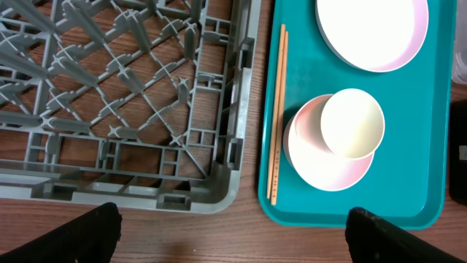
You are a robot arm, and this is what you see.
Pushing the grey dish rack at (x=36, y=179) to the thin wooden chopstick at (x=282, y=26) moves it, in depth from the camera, farther
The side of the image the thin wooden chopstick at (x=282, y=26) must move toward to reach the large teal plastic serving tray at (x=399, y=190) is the right.
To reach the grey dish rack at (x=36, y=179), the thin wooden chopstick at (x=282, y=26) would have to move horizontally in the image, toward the left.
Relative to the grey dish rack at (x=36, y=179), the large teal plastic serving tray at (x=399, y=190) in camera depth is farther.
